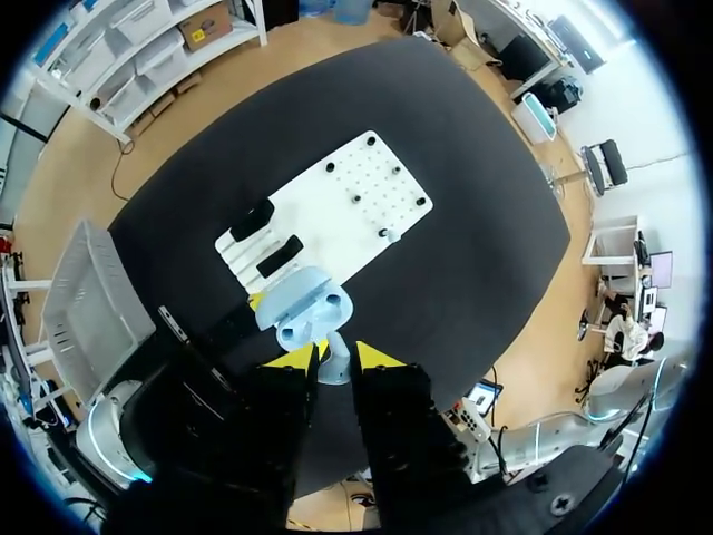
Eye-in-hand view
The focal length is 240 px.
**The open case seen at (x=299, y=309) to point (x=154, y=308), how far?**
About 32.8 cm.

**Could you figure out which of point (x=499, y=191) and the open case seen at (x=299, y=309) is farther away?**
My answer is point (x=499, y=191).

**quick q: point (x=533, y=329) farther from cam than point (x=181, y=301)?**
Yes

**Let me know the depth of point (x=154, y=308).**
Around 28.8 cm.

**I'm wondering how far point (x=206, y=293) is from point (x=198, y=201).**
My estimate is 14.1 cm.

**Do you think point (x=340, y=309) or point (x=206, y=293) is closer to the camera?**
I'd say point (x=340, y=309).

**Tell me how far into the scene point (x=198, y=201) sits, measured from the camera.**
About 30.4 cm from the camera.

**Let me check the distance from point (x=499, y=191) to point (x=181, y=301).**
Looks like 59.1 cm.

